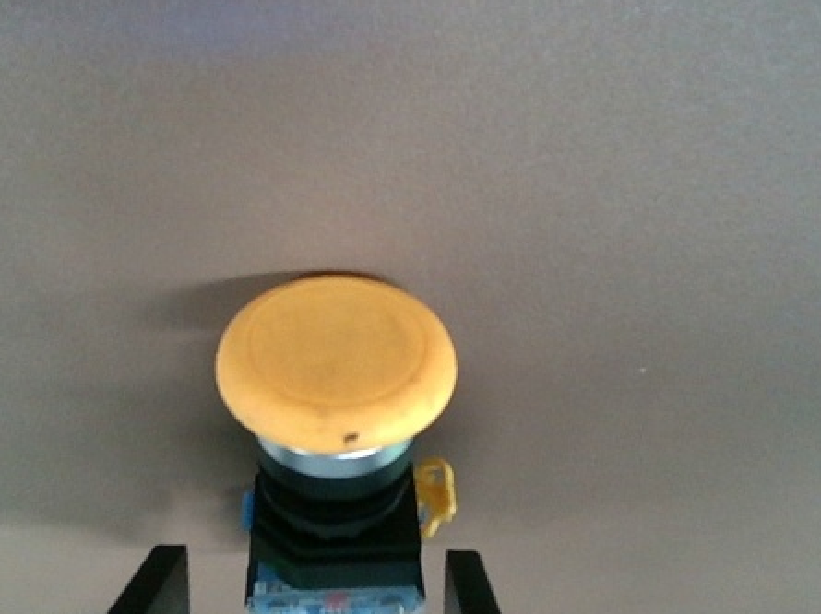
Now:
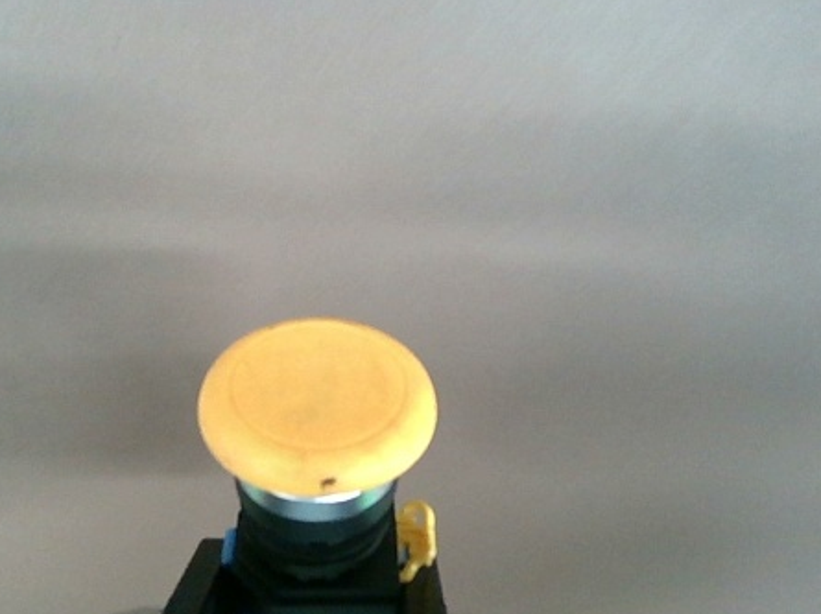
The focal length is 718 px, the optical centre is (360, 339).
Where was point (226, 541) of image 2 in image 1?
on the gripper
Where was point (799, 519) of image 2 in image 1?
out of view
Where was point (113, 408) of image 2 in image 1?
[485, 429]
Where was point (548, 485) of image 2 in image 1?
out of view
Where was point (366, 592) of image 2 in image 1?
moved
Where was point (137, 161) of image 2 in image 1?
out of view
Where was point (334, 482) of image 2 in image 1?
moved
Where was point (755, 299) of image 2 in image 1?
out of view
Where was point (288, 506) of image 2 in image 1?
moved
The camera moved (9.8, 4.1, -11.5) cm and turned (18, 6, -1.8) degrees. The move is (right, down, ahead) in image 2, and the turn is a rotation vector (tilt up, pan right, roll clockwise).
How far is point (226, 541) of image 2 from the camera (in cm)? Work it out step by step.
Match in image 1: it moves with the camera, so can't triangulate
Depth by eye ≈ 15.3 cm
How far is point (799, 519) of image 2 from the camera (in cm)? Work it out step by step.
Match in image 1: out of view, so can't triangulate
Depth by eye ≈ 31.1 cm
